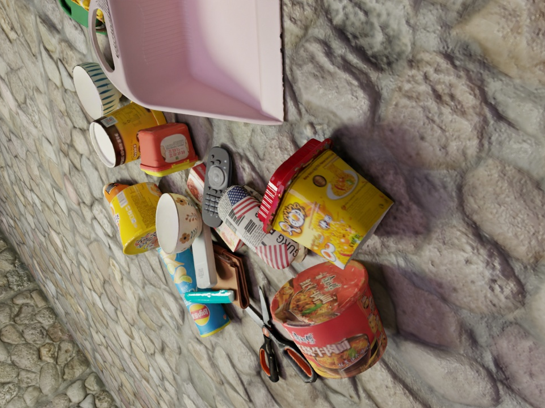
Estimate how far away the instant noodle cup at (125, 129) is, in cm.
98.5
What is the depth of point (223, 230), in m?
0.909
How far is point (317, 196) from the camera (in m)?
0.573
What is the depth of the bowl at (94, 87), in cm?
105.7
